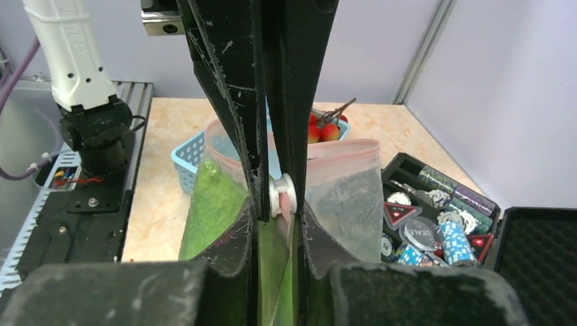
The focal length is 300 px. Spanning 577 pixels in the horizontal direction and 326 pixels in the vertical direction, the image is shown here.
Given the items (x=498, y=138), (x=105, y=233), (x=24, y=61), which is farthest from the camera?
(x=498, y=138)

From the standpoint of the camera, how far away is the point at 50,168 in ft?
1.63

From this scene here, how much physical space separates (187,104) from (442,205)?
58.4 centimetres

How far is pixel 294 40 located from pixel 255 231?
0.207 feet

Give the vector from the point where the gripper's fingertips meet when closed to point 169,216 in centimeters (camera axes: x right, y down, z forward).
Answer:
(-18.5, 6.2, 31.8)

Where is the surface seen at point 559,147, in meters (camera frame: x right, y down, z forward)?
(0.497, -0.032, 0.533)

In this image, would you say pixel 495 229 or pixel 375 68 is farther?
pixel 375 68

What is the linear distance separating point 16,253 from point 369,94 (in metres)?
0.88

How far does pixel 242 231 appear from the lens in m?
0.10

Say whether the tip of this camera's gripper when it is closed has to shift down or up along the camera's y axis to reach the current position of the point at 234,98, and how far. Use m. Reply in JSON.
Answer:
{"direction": "up", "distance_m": 0.041}

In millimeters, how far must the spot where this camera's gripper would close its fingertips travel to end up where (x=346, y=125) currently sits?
476

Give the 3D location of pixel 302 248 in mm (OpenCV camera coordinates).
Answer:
(4, 25, 89)

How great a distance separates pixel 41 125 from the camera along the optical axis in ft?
1.85

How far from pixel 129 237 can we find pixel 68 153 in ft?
0.75

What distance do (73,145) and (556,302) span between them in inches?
26.84

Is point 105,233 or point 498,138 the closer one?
point 105,233

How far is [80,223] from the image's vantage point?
42.8cm

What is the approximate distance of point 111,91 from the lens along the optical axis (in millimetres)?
411

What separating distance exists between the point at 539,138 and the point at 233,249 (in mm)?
699

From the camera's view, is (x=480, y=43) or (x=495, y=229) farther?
(x=480, y=43)

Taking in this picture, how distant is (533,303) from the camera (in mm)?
380

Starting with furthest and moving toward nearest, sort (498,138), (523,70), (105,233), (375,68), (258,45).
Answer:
(375,68) → (498,138) → (523,70) → (105,233) → (258,45)

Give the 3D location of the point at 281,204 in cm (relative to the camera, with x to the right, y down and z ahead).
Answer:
(-0.3, 1.5, 11.0)

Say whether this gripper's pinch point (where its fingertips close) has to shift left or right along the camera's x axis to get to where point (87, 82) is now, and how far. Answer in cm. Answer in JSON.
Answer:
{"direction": "left", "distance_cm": 26.2}

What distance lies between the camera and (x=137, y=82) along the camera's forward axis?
0.73m

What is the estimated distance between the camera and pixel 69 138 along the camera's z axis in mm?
410

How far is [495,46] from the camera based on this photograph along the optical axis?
0.65m
